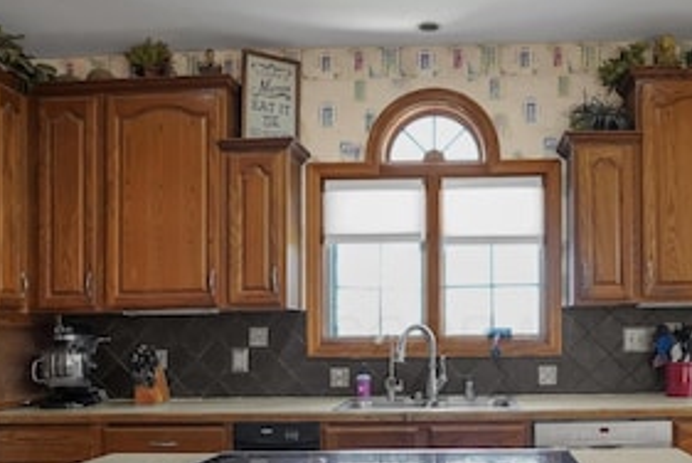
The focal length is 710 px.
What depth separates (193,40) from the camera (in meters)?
3.96

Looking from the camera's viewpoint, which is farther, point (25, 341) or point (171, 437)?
point (25, 341)

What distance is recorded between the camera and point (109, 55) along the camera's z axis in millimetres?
4198

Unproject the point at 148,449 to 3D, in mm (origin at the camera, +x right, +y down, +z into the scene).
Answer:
(-838, 968, 3202)

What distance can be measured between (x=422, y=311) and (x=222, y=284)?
39.2 inches

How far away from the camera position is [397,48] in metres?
3.88

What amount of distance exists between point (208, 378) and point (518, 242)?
5.86 ft

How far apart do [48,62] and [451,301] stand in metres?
2.47

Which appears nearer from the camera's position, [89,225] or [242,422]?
[242,422]

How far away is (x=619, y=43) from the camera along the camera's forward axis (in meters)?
3.63

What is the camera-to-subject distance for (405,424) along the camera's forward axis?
2.97 meters

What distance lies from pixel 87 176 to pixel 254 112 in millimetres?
854

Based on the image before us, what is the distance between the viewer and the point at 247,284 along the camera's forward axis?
11.6 ft

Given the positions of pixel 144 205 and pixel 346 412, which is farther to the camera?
pixel 144 205

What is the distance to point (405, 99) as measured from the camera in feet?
12.6

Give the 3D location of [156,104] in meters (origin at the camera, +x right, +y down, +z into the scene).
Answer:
(-0.86, -0.58, 3.76)

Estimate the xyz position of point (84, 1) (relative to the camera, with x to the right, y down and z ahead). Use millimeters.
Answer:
(-1093, -972, 3567)

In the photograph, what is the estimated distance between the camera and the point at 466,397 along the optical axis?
338 centimetres

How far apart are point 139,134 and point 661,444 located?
283cm

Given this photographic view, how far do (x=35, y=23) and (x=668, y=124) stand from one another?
9.86ft

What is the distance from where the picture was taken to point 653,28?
3.44 meters
